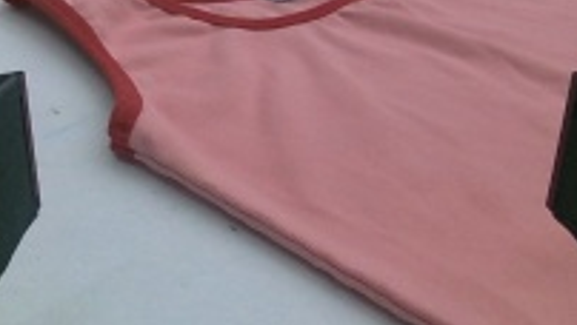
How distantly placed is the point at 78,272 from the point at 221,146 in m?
0.071

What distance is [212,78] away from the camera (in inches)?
10.13

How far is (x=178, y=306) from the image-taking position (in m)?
0.164

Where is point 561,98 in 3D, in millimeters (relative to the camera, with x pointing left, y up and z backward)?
(-116, 28, -274)

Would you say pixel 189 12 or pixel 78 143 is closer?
pixel 78 143

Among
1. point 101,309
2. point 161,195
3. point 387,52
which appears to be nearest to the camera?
point 101,309

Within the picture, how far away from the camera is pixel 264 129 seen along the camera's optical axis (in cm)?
23.2

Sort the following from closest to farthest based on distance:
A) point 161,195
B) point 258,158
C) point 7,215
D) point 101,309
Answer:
point 7,215
point 101,309
point 161,195
point 258,158

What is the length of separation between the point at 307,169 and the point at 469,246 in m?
0.057

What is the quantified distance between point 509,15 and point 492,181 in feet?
0.504

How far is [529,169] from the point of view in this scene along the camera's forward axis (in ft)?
0.754

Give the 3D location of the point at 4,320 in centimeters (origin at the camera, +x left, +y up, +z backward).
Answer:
(7.1, -3.9, -15.3)

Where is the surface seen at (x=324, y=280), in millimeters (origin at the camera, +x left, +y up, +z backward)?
(-9, -32, -177)

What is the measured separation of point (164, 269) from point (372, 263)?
59 mm

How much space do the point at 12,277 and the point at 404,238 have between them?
11.3 centimetres

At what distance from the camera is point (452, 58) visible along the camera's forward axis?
294 mm

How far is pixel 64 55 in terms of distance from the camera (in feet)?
0.855

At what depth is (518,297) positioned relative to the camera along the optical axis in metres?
0.180

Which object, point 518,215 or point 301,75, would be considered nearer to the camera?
point 518,215

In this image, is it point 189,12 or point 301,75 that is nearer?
point 301,75

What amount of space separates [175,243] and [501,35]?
0.212 m

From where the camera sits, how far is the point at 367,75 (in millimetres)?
274

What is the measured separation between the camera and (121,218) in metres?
0.186
